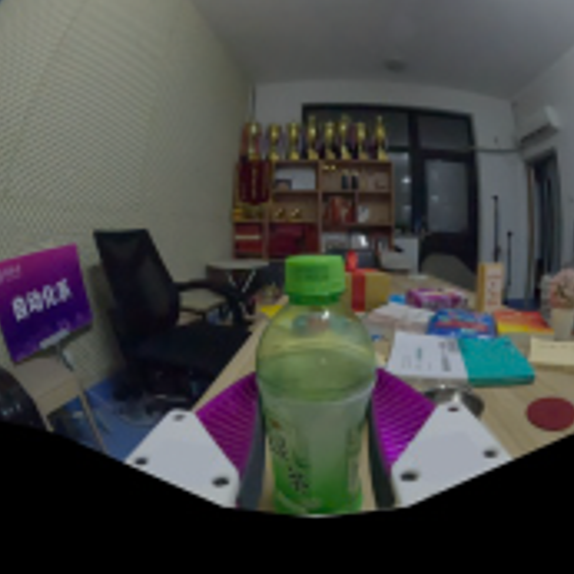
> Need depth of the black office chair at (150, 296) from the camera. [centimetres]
Roughly 135.3 centimetres from the viewpoint.
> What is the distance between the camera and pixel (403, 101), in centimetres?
Its depth is about 298.3 centimetres.
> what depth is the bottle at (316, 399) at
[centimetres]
It's roughly 10.2 centimetres from the lens.
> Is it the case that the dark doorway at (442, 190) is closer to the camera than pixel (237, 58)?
No
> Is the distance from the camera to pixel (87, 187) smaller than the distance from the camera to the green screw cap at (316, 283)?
No
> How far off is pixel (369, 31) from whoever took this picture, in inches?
76.9 inches from the camera.
